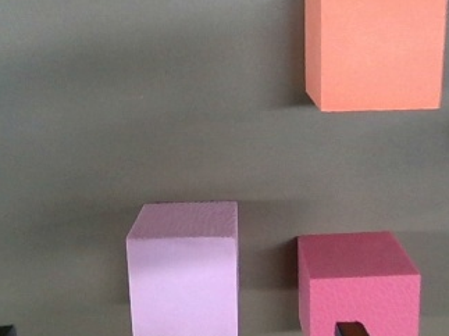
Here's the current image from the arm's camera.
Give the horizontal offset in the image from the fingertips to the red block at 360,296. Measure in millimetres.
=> right: 92 millimetres
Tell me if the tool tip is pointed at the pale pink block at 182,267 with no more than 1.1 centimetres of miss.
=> no
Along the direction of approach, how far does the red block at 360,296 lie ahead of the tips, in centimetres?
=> 12.4 centimetres
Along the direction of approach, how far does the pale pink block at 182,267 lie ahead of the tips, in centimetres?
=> 11.9 centimetres
